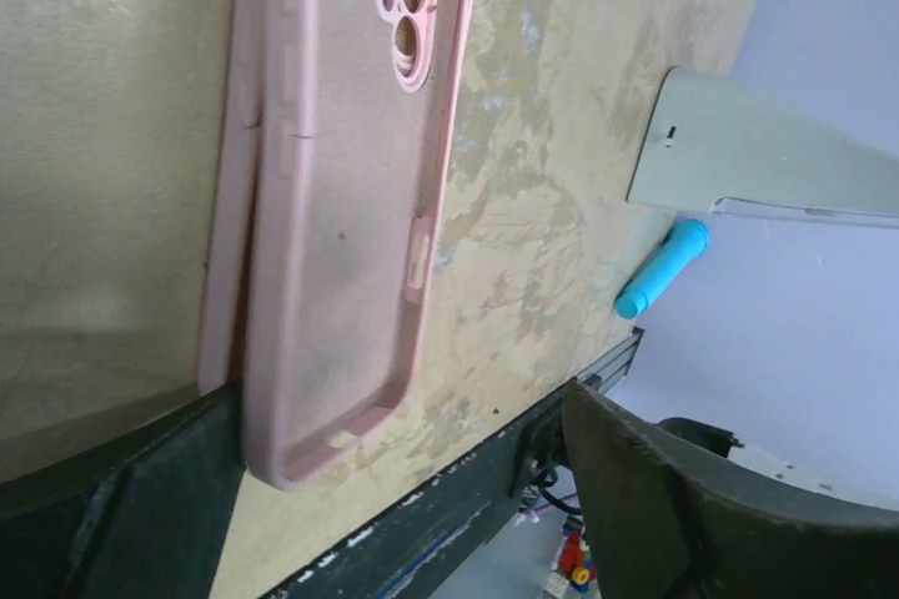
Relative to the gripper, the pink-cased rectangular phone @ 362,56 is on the left.
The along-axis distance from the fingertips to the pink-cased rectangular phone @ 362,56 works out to 0.062 metres.
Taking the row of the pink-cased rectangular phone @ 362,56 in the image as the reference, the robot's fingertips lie below it.
